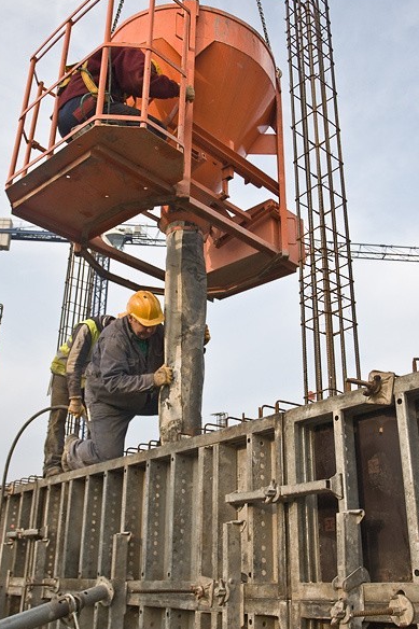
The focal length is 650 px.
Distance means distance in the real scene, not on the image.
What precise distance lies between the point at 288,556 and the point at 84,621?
3056 mm

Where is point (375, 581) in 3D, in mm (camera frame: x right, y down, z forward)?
(1016, 1633, 3938)

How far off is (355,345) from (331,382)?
95cm

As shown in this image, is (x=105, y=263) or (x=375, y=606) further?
(x=105, y=263)

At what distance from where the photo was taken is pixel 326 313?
11.6 m

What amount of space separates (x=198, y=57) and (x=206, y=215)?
2161 millimetres

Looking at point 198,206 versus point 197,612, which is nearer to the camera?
point 197,612

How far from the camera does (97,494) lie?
23.1 feet

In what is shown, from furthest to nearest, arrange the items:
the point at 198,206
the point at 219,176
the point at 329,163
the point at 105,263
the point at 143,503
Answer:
the point at 105,263
the point at 329,163
the point at 219,176
the point at 198,206
the point at 143,503

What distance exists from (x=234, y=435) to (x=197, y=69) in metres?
5.06

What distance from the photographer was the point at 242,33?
8.39 meters

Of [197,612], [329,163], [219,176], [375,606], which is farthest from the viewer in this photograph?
[329,163]

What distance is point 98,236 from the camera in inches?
338

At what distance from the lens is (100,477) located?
23.1ft

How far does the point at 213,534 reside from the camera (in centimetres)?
507

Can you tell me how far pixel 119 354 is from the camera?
7.71 metres

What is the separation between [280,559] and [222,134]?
5957mm

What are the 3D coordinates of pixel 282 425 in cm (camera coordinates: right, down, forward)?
(53, 81, 470)

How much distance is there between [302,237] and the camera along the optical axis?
9.17 meters

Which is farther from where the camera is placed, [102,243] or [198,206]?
[102,243]

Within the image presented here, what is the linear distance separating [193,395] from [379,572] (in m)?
3.31

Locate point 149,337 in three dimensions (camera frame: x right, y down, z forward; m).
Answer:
(-0.75, 0.29, 8.07)

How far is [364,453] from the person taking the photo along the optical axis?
423 centimetres
